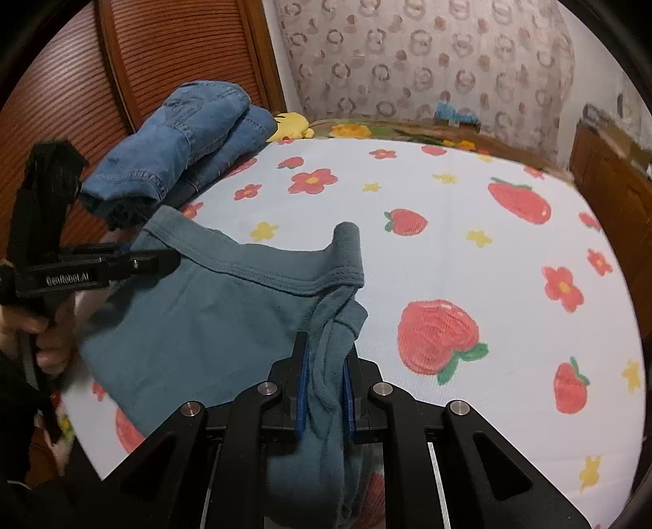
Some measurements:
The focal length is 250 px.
point (205, 140) camera distance (cm)	25.4
depth to point (346, 464) (cm)	8.5
point (283, 132) distance from lens (cm)	94.2
nearer item, point (417, 268) vs point (504, 352)	point (504, 352)
depth of point (449, 178) (cm)	22.2
